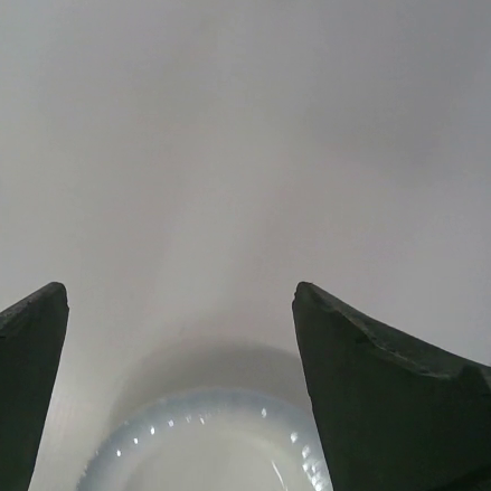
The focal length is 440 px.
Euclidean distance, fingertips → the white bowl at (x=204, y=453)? Roughly 22.4 cm.
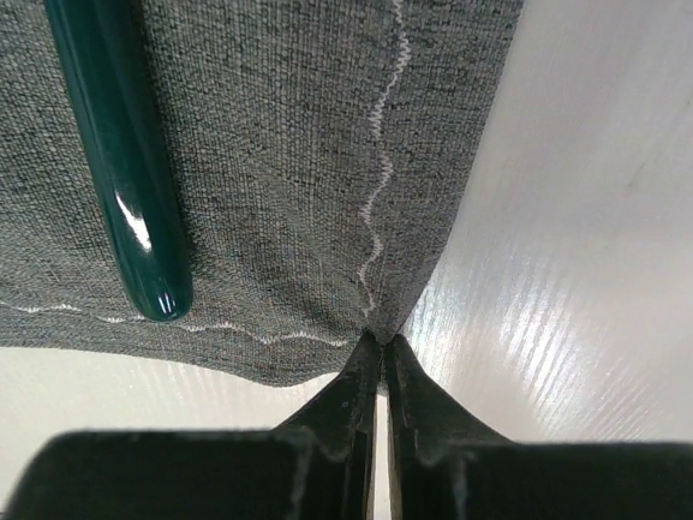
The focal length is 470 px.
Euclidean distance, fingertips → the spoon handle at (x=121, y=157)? Roughly 8.7 cm.
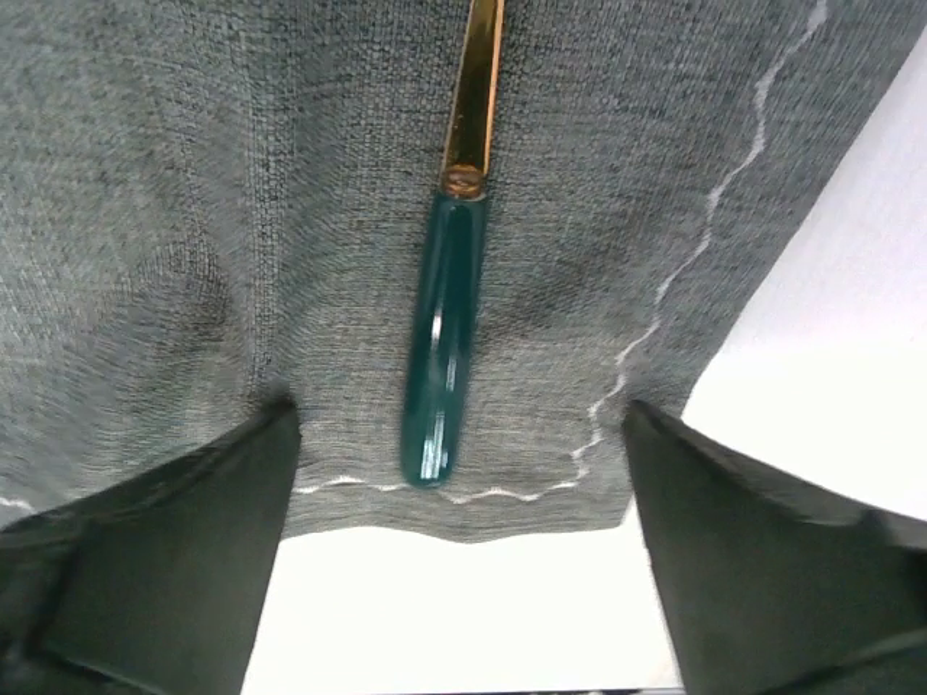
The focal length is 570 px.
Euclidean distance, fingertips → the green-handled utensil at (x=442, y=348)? Roughly 3.1 cm.
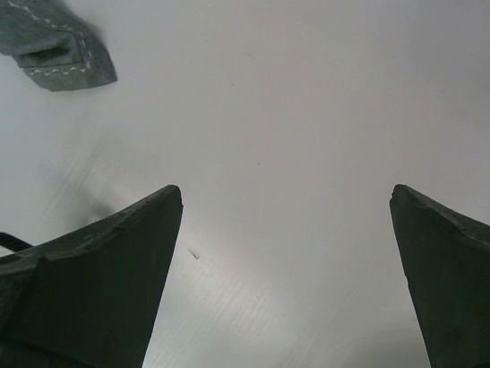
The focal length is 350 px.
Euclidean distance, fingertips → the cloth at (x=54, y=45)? Roughly 33.6 cm.
